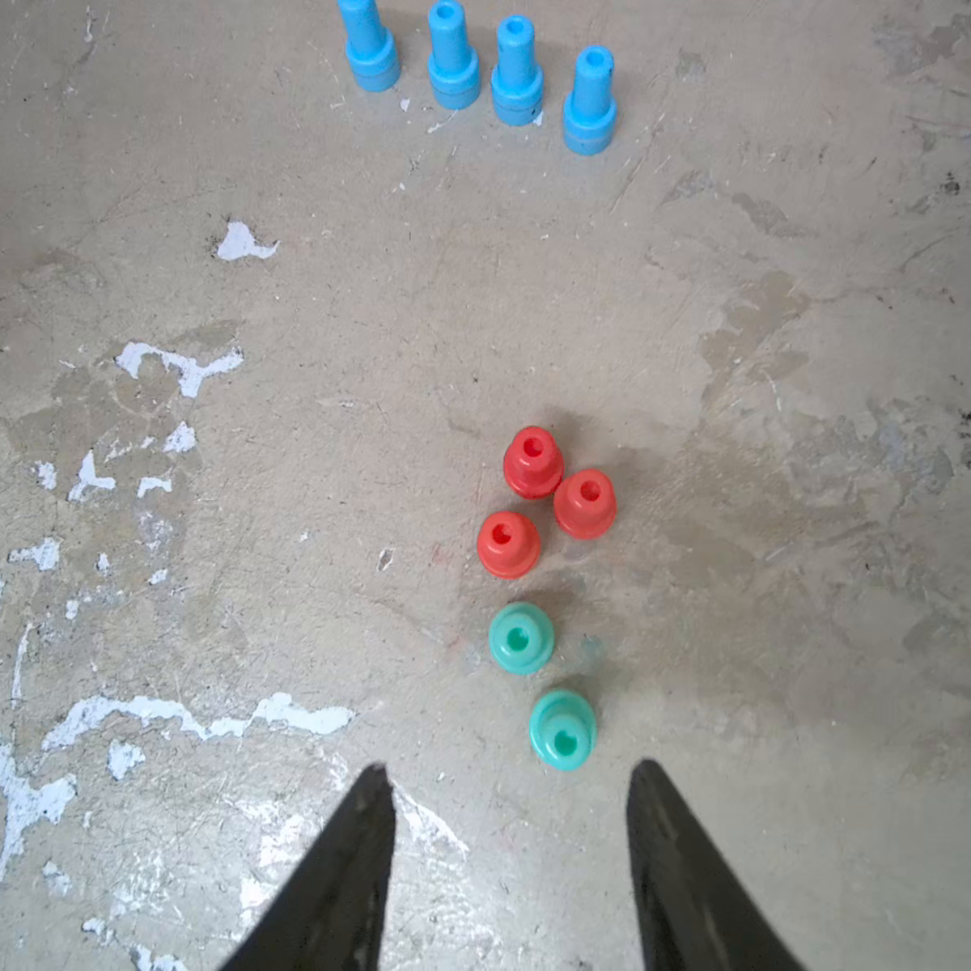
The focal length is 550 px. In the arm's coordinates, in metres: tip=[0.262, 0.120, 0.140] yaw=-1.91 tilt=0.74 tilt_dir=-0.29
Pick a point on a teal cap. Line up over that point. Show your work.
Teal cap: at (561, 716)
Going straight down, the gripper lands at: (524, 713)
Gap right in the picture ~ 0.013 m
Gap up in the picture ~ 0.002 m
Picture right, in the arm's axes = (cos(yaw), sin(yaw)) = (cos(-1.91), sin(-1.91)) = (-0.333, -0.943)
Picture up, in the arm's axes = (-sin(yaw), cos(yaw)) = (0.943, -0.333)
Move = gap right * picture right + gap up * picture up = 0.013 * (-0.333, -0.943) + 0.002 * (0.943, -0.333) = (-0.002, -0.013) m
Target = tip + move = (0.262, 0.120) + (-0.002, -0.013) = (0.260, 0.107) m
Distance to move = sqrt((-0.002)**2 + (-0.013)**2) = 0.013 m
Lined up before the move (within 0.02 m)? 0.013 < 0.02, so yes
